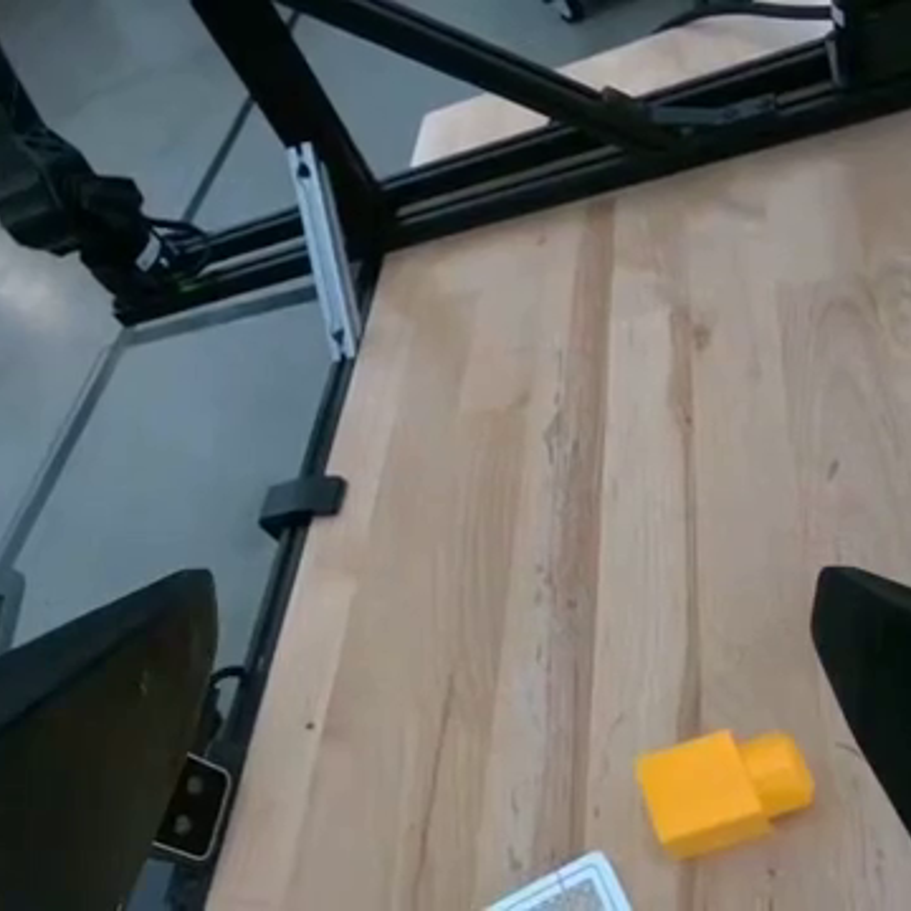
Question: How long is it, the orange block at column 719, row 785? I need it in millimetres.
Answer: about 57 millimetres

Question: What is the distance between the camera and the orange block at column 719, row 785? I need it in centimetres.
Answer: about 29.0 centimetres

